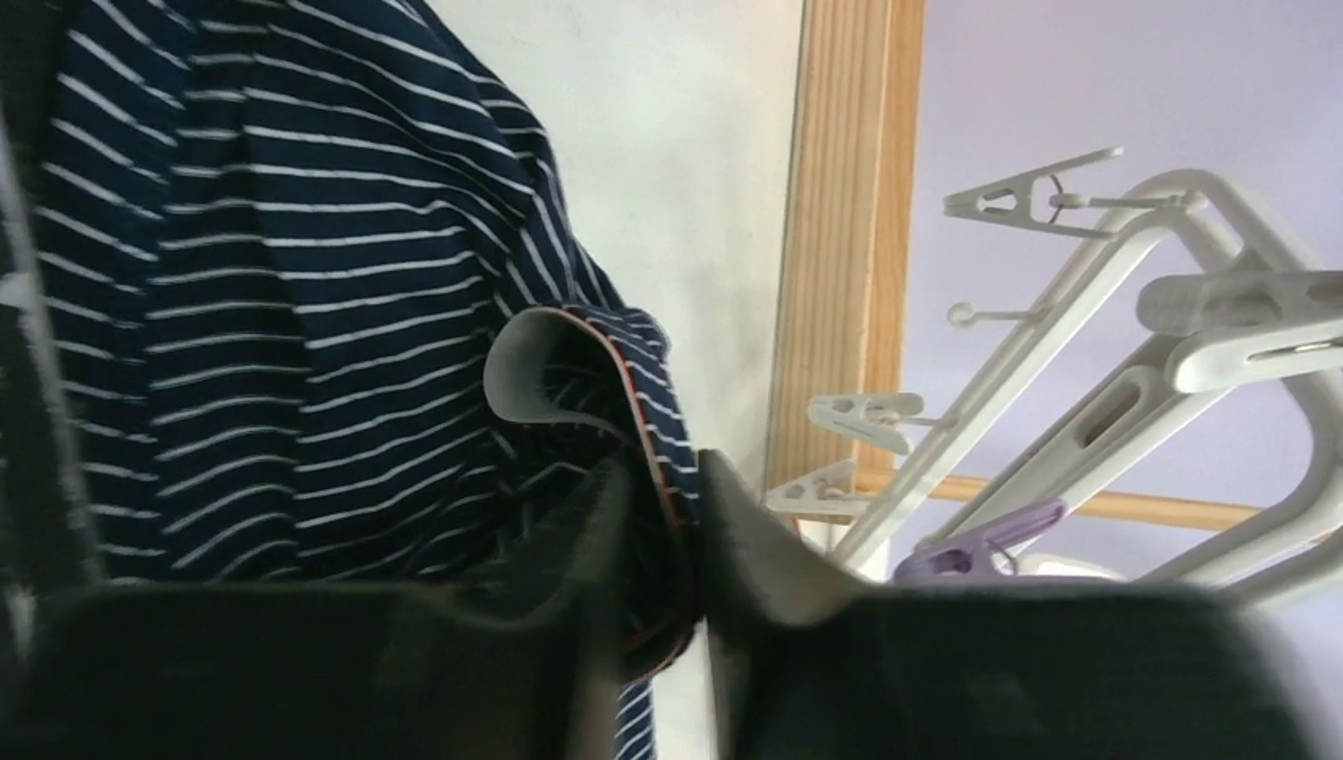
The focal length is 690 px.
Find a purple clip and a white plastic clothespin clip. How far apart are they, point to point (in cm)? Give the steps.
Purple clip: at (958, 558), depth ≈ 22.8 cm
White plastic clothespin clip: at (1256, 317), depth ≈ 14.9 cm
Offset in the image plane ≈ 8.0 cm
Depth offset = 22.8 - 14.9 = 7.9 cm
Distance = √(offset in the image plane² + depth offset²) = √(8.0² + 7.9²) = 11.2 cm
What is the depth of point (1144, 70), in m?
0.628
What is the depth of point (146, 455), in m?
0.113
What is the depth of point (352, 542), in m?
0.139
